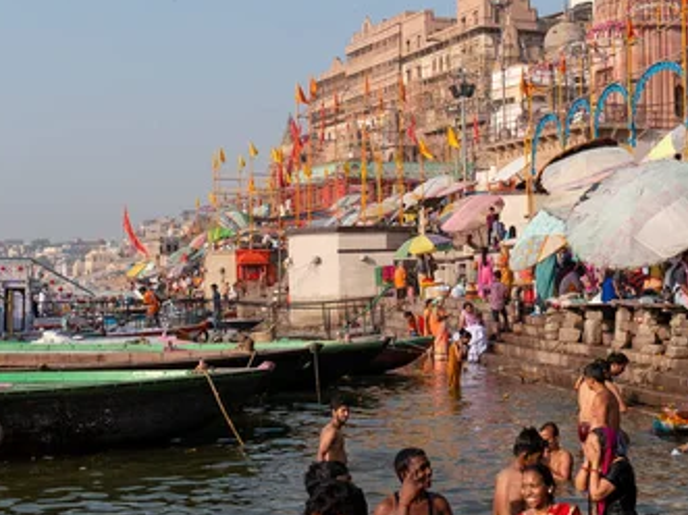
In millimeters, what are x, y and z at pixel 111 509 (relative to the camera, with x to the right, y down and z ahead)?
(-2388, 2595, 12149)

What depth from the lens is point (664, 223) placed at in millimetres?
16515

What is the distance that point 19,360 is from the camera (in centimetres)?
2251

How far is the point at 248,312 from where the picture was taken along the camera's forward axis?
146 feet

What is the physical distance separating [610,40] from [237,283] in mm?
19947

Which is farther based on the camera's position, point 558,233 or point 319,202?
point 319,202

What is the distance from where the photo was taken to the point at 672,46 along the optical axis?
51770mm

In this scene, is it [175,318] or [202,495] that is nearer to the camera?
[202,495]

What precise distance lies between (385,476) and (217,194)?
57.6 metres

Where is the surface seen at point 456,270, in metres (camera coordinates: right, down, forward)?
(3.23, 0.39, 33.07)

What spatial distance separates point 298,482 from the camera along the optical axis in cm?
1324

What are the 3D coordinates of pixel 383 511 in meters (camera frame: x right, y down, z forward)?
(0.23, 1.46, 6.68)

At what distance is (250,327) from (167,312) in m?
6.89

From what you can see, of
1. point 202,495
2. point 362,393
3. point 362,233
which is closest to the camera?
point 202,495

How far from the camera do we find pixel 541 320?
78.9 ft

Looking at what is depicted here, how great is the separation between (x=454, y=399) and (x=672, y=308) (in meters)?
4.24

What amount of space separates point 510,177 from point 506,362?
35.2 feet

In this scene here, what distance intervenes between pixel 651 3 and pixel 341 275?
23529mm

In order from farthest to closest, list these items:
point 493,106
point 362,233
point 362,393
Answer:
point 493,106 → point 362,233 → point 362,393

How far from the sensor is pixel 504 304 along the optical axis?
84.7 ft

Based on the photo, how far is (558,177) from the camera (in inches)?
874

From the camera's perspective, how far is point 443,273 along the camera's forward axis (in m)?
33.8

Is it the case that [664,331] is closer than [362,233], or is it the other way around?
[664,331]
